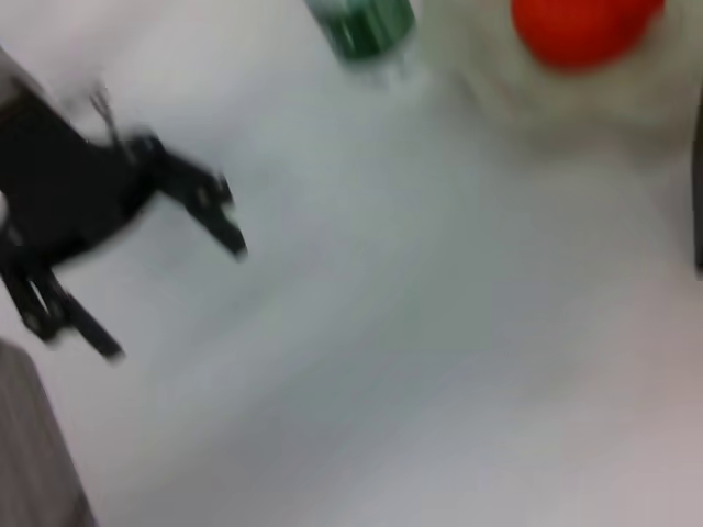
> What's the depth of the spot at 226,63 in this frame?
53.3 centimetres
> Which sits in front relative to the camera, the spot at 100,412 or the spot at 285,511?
the spot at 285,511
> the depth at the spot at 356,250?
41.3 centimetres
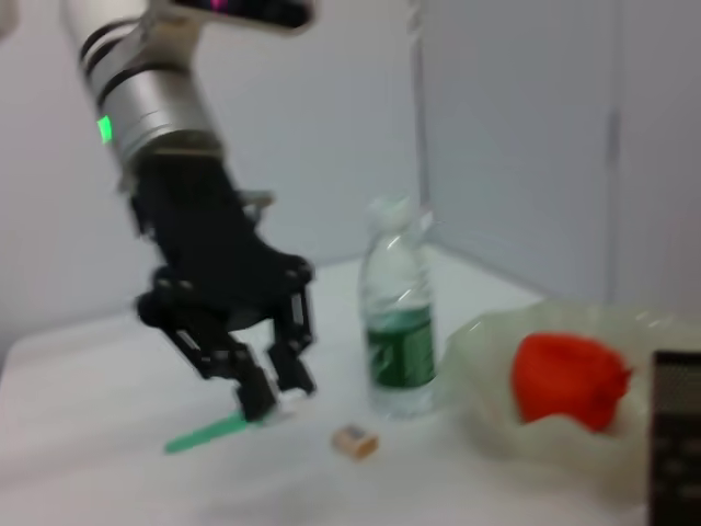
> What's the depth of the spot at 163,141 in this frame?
38.4 centimetres
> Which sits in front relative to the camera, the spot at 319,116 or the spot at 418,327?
the spot at 418,327
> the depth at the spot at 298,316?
38.6 centimetres
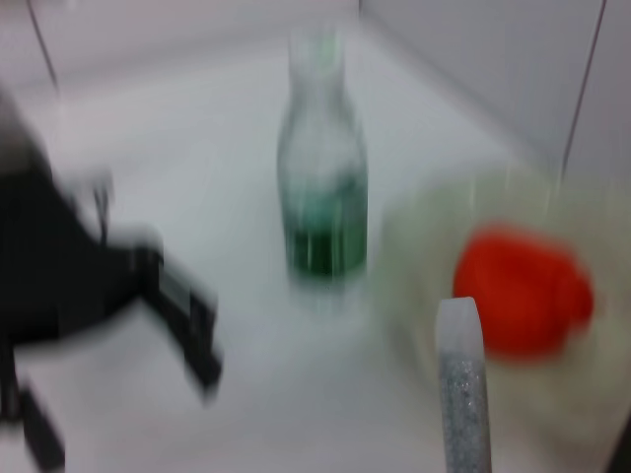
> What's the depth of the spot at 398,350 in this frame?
41.0 centimetres
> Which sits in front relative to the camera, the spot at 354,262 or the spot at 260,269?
the spot at 354,262
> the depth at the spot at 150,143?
62.3 centimetres
